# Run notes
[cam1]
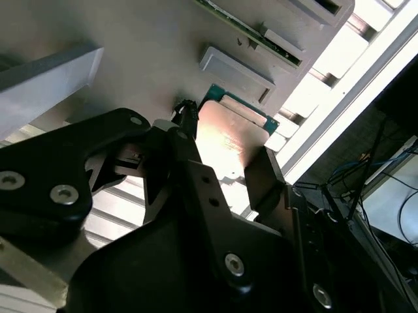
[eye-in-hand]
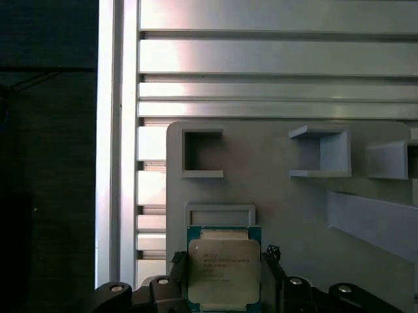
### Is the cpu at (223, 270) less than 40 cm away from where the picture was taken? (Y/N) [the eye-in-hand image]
Y

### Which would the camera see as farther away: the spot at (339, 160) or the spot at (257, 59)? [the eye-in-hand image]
The spot at (257, 59) is farther.

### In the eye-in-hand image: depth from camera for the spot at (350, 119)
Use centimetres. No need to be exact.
23 cm, roughly.

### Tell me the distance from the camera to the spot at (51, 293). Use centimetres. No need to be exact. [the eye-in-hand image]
Depth: 105 cm.

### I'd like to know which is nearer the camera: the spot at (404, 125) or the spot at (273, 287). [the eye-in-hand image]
The spot at (273, 287), it seems.

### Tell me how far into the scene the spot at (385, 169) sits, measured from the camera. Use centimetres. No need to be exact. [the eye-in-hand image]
The depth is 21 cm.

